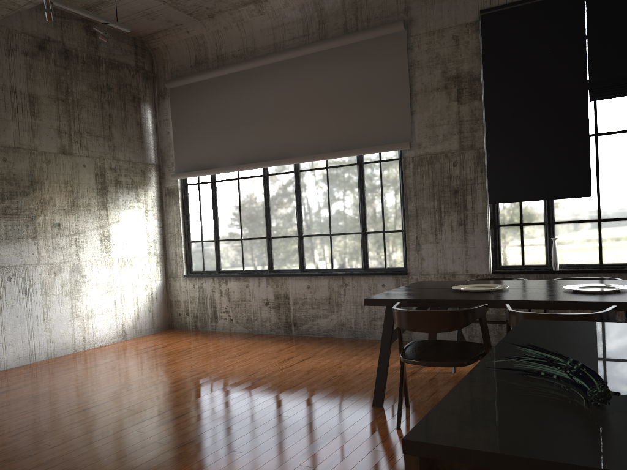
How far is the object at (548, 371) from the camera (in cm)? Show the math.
Edge pixels: (502, 359), (609, 403)
Real size: about 25.5 cm
Size in pixels = sqrt((609 - 502)^2 + (403 - 359)^2) = 116 px
Focal length: about 540 px
Depth = focal length * real size / size in pixels = 540 * 25.5 / 116 = 118.7 cm
